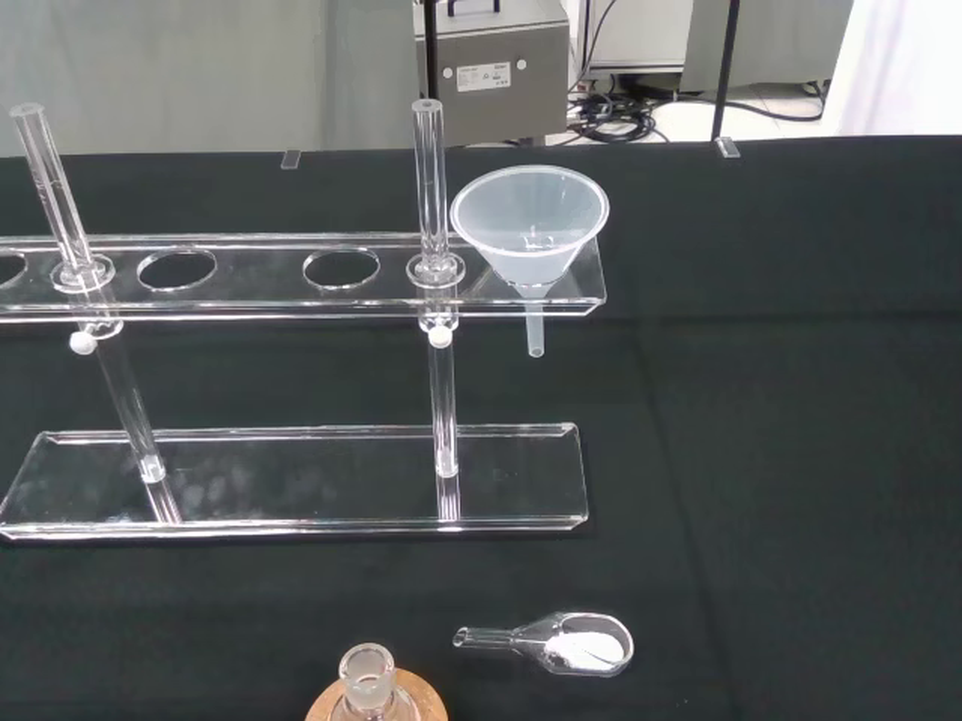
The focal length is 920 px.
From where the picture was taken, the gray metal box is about 78.3 in away.
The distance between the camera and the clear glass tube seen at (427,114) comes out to 18.7 in.
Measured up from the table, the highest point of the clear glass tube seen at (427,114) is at 11.2 in.
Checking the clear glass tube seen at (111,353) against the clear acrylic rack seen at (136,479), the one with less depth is the clear glass tube.
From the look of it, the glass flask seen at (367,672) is 18.3 in from the camera.
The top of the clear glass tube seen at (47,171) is 11.2 in above the table.
